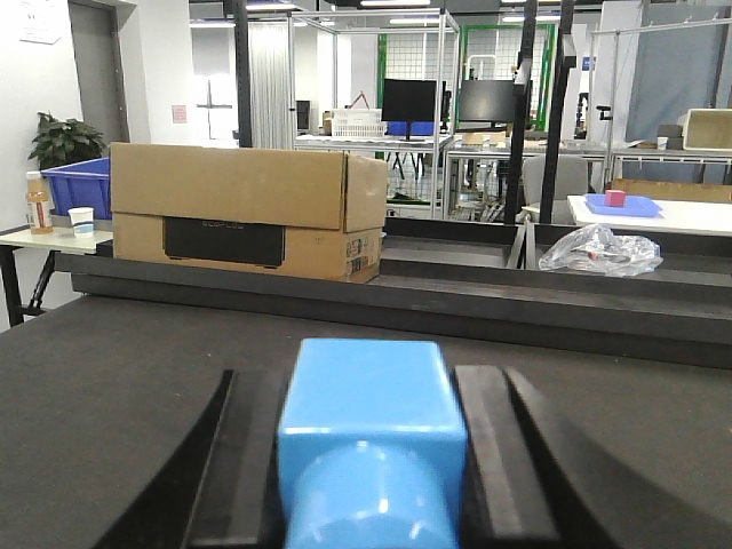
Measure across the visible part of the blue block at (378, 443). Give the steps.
Real size ≈ 2.8 cm
Opposite edges: (277, 443), (467, 443)
Apparent size = 467 - 277 = 190 px
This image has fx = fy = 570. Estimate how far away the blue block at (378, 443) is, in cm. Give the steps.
Depth = focal length × real size / apparent size = 570 × 2.8 / 190 = 8.4 cm
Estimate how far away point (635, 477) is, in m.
0.077
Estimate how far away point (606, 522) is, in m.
0.065
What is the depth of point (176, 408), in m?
0.704
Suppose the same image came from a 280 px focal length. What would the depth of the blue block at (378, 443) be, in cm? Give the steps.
Depth = focal length × real size / apparent size = 280 × 2.8 / 190 = 4.1 cm
